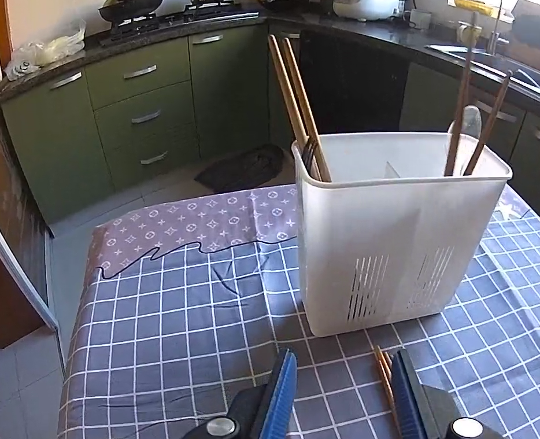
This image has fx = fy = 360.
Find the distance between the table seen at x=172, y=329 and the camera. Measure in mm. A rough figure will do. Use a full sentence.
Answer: The table seen at x=172, y=329 has a depth from the camera of 309 mm.
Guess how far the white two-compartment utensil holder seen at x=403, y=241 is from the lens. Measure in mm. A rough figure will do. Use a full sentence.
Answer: The z-distance from the camera to the white two-compartment utensil holder seen at x=403, y=241 is 223 mm.
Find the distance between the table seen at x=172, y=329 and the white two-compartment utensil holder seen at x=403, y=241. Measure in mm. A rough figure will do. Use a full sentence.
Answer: The distance of the table seen at x=172, y=329 from the white two-compartment utensil holder seen at x=403, y=241 is about 217 mm.
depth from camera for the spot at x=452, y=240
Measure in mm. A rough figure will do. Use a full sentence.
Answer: The spot at x=452, y=240 has a depth from the camera of 229 mm.
